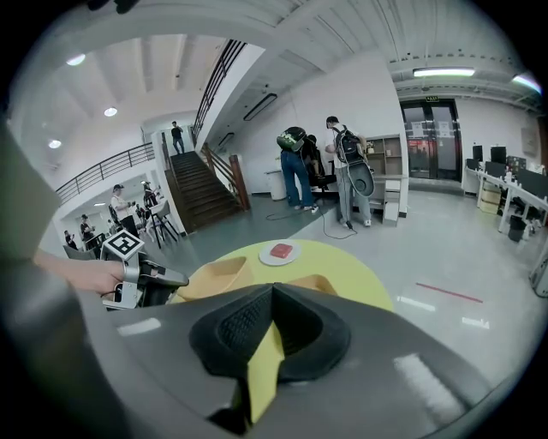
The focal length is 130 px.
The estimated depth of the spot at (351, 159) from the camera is 139.7 centimetres.
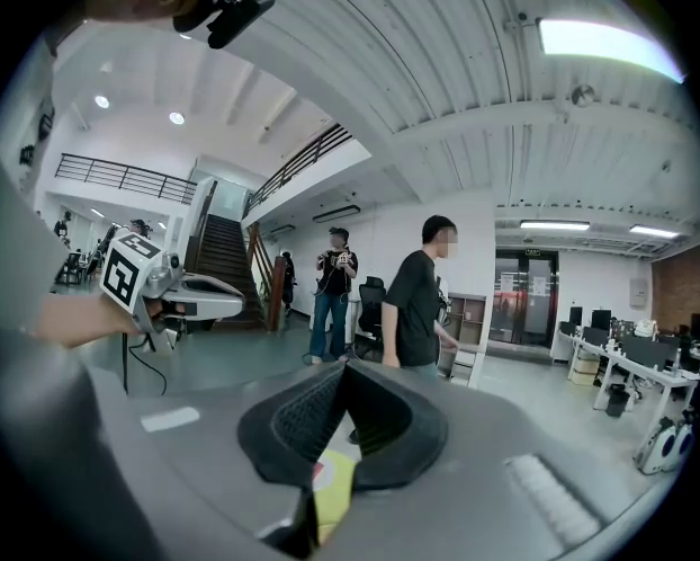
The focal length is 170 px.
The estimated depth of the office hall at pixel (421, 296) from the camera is 87.2 centimetres.
